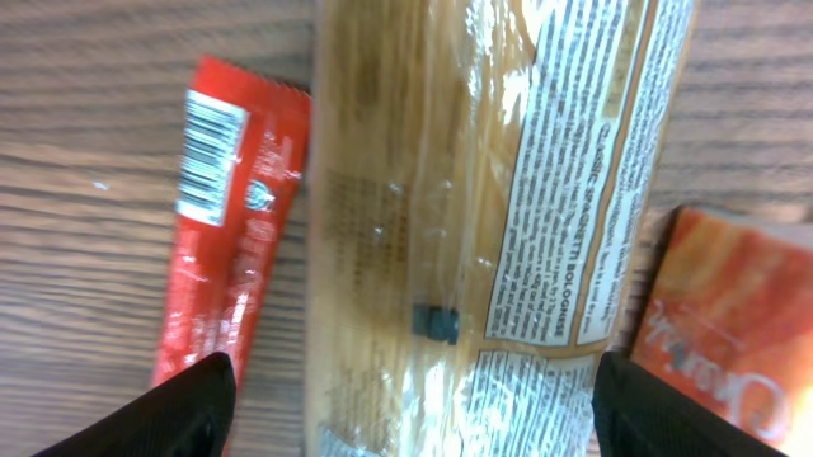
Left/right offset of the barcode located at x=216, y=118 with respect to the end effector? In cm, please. Left 4.9 centimetres.
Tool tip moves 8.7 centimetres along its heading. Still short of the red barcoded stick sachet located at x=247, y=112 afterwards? Nope.
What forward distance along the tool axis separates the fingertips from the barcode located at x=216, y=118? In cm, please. About 3.8 centimetres.
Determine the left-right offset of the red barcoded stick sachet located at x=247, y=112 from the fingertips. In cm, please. Left 4.1 centimetres.
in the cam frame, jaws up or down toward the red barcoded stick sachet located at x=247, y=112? Up.
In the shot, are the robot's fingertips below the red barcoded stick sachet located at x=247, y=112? Yep.
